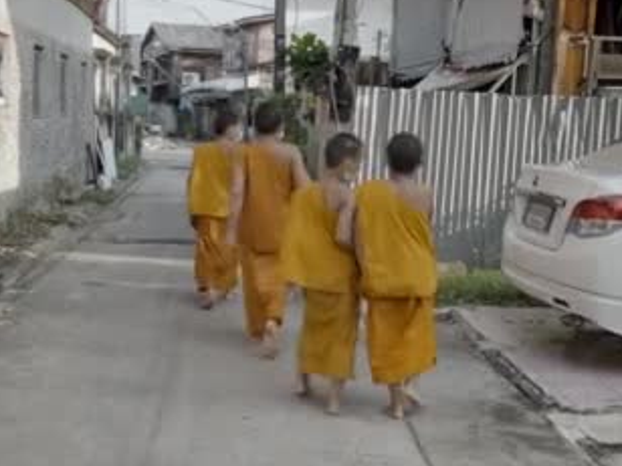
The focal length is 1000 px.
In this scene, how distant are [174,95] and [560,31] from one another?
157 ft

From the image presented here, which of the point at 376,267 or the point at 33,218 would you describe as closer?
the point at 376,267

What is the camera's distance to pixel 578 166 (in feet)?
23.2

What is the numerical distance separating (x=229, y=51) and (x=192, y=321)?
47.0 m

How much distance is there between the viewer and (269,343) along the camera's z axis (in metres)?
6.93

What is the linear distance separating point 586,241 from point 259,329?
2377 mm

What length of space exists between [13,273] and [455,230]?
14.6 ft

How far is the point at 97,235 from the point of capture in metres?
13.1

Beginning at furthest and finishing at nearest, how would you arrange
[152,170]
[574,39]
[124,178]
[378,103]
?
[152,170] > [124,178] > [574,39] > [378,103]

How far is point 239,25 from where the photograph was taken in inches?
2073

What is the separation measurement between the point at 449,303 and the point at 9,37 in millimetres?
7042

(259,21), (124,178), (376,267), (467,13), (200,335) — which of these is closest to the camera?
(376,267)

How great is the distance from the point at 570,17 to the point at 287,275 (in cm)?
750

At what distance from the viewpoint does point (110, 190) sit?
19495 millimetres

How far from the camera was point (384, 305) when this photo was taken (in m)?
5.43

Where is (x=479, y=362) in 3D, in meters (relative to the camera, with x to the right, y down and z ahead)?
(1.15, 0.89, 6.99)

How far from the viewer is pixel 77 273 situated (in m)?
9.84

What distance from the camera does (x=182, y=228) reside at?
14065mm

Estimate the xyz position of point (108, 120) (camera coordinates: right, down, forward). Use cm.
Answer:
(-528, -294, 2583)

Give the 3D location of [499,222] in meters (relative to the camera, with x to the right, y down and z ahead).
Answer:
(1.93, -0.10, 10.46)

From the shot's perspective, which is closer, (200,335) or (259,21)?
(200,335)

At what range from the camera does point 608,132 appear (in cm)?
1036
